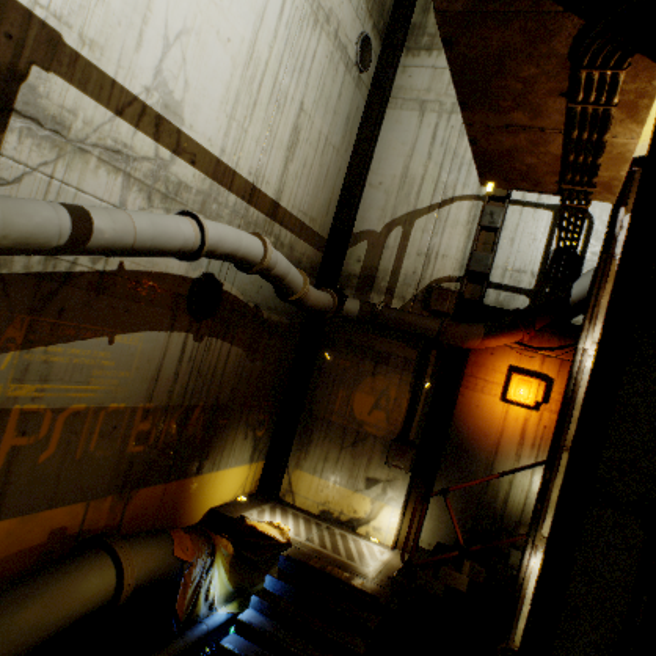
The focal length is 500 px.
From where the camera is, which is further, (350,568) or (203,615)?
(350,568)

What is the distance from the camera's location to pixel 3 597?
544 centimetres

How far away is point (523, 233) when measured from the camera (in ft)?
34.5

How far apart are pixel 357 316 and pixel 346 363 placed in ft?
4.64

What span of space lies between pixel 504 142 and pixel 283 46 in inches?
182

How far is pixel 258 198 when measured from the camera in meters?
9.23

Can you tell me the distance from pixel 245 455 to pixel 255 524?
5.30ft

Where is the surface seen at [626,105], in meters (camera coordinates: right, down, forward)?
(3.03, -2.24, 4.94)

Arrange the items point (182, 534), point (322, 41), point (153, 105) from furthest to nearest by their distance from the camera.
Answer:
point (322, 41), point (182, 534), point (153, 105)

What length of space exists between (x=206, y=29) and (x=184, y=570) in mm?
7916

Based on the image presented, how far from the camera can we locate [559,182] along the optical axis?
711 cm

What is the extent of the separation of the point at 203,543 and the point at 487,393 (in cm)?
616

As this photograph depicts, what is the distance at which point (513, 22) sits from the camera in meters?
4.29

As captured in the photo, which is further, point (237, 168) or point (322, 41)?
point (322, 41)

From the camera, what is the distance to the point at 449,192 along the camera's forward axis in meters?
11.3

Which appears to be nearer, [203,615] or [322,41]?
[203,615]

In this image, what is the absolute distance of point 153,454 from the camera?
8362 millimetres

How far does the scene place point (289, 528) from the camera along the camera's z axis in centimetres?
1028

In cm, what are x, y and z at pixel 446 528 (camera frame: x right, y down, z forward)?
(249, 416, 1036)

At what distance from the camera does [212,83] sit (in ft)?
24.7

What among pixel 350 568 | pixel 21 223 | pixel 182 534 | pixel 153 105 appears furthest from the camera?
pixel 350 568

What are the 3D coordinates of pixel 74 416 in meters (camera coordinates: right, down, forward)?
(-3.33, 1.17, 6.79)

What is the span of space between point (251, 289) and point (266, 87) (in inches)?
141
